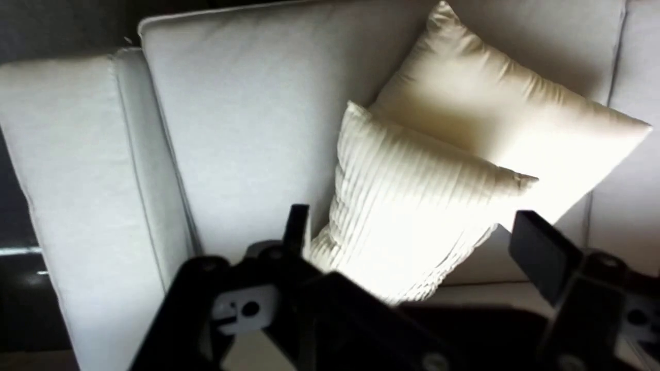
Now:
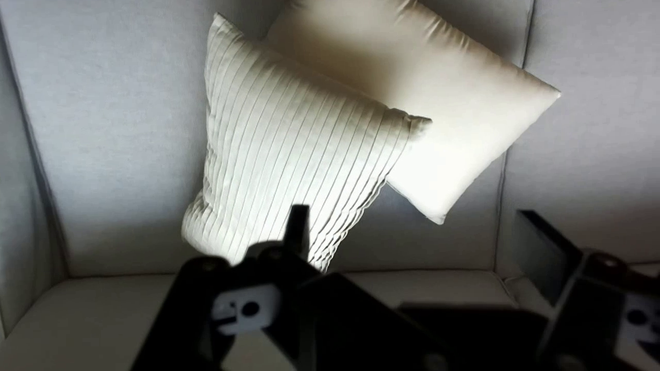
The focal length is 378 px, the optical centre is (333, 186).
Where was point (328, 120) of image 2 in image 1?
[448, 184]
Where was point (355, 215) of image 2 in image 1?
[466, 253]
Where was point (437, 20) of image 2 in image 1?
[533, 79]
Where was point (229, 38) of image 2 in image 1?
[361, 121]
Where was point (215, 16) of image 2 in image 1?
[349, 103]
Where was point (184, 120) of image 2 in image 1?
[304, 168]
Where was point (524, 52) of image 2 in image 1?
[610, 84]
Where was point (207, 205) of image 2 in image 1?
[335, 243]
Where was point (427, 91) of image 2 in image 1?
[525, 142]
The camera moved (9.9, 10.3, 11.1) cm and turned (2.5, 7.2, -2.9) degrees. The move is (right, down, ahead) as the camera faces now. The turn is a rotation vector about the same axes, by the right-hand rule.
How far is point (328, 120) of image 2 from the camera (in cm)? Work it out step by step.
Match in image 1: (448, 184)
Lens distortion: small
Corrected for the turn = (448, 184) rotated by (-2.5, -7.2, 2.9) degrees = (397, 205)
Shift in y = 205 − 120 = 85 px
Pixels from centre = 205 − 186 = 19 px
Depth = (focal length × move down − pixels from centre × move ahead) / shift = (378 × 10.3 − 19 × 11.1) / 85 = (3893.4 − 210.9) / 85 = 3682.5 / 85 = 43.3 cm
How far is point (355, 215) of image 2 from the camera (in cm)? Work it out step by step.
Match in image 1: (466, 253)
Lens distortion: small
Corrected for the turn = (466, 253) rotated by (-2.5, -7.2, 2.9) degrees = (412, 273)
Shift in y = 273 − 215 = 58 px
Pixels from centre = 273 − 186 = 87 px
Depth = (focal length × move down − pixels from centre × move ahead) / shift = (378 × 10.3 − 87 × 11.1) / 58 = (3893.4 − 965.7) / 58 = 2927.7 / 58 = 50.5 cm
